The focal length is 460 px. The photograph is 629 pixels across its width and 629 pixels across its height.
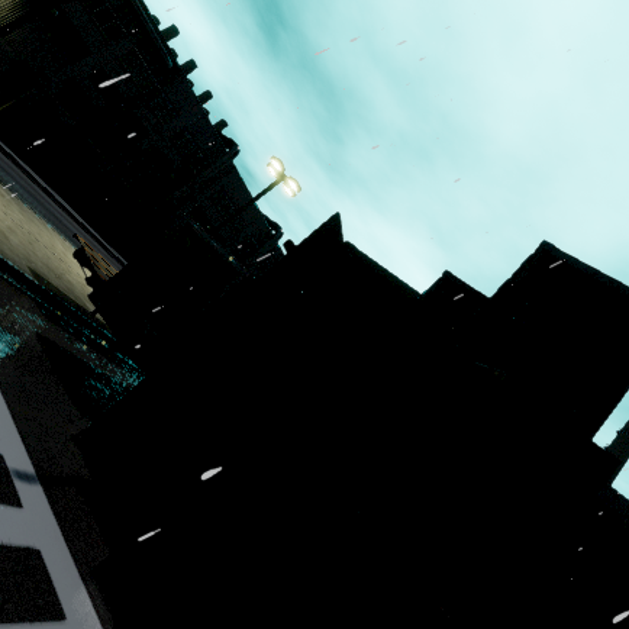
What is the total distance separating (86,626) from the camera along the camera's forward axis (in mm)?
5258

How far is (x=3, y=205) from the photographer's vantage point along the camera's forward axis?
17.4 metres

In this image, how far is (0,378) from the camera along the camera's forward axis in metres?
7.88

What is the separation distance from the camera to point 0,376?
26.1ft

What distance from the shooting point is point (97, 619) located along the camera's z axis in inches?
216

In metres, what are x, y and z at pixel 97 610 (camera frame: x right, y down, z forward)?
(-2.21, 3.08, 5.58)

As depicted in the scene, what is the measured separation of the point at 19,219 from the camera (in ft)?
58.2

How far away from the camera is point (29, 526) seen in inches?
226

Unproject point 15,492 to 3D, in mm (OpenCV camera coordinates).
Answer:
(-3324, 1950, 5990)

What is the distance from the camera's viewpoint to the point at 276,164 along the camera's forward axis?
899 inches

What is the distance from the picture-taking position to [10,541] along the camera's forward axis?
5.31 metres
